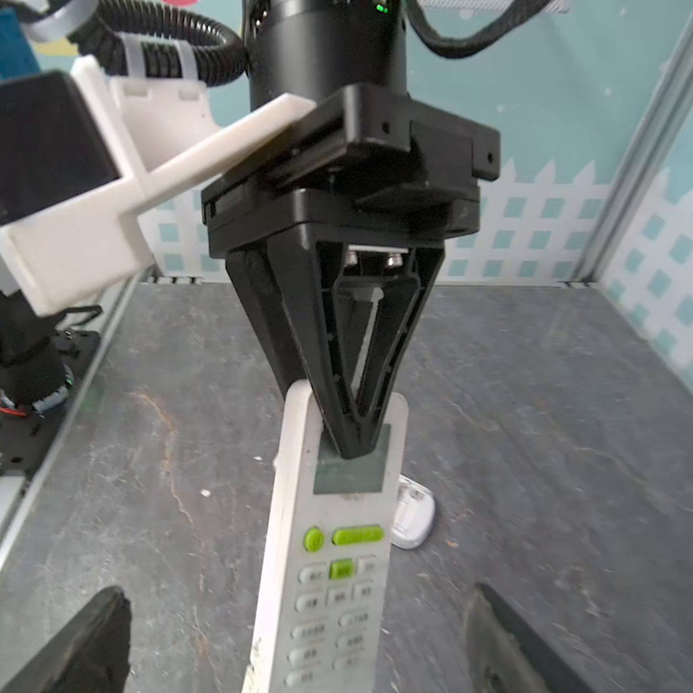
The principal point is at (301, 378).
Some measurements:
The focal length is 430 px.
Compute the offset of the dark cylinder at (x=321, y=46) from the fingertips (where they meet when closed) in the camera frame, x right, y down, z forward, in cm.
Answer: (0.9, -14.4, 4.0)
